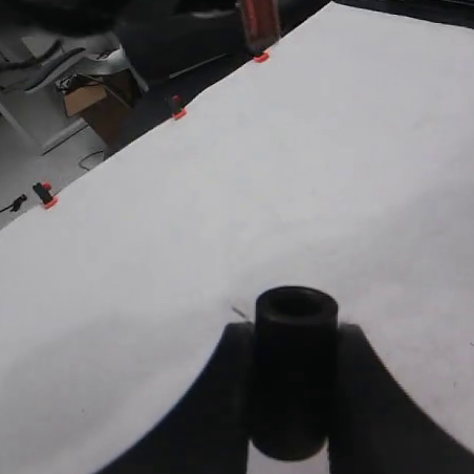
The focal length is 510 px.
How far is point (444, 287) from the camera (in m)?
0.329
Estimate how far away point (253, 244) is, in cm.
43.2
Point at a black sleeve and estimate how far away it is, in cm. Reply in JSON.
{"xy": [293, 379], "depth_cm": 9.8}
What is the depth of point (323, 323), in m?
0.098
